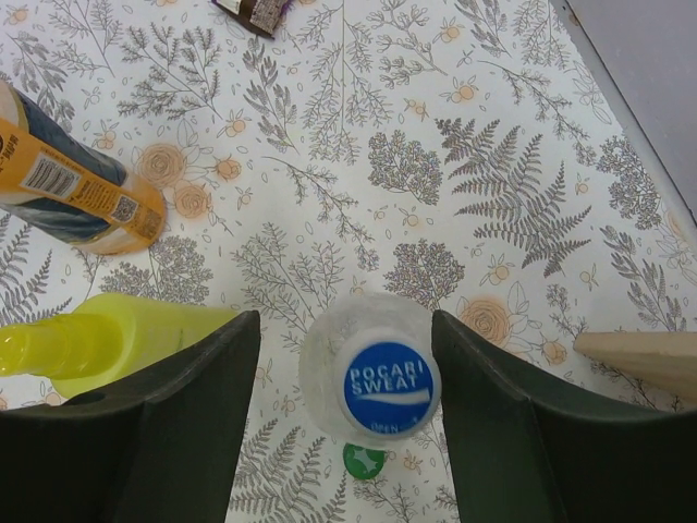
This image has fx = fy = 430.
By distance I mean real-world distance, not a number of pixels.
The distance from pixel (x=523, y=198) to pixel (x=622, y=82) is 14 cm.
The range from the camera to pixel (x=523, y=198) is 35 cm.
The distance between the lens and pixel (x=677, y=344) is 22 cm.
Pixel (x=488, y=53) lies at roughly 37 cm from the camera.
Pixel (x=34, y=52) is at a depth of 36 cm.
Pixel (x=31, y=69) sits 36 cm from the camera.
The vector from pixel (x=34, y=52) to pixel (x=551, y=279) has a length of 47 cm.
The range from the camera to pixel (x=551, y=279) is 34 cm.
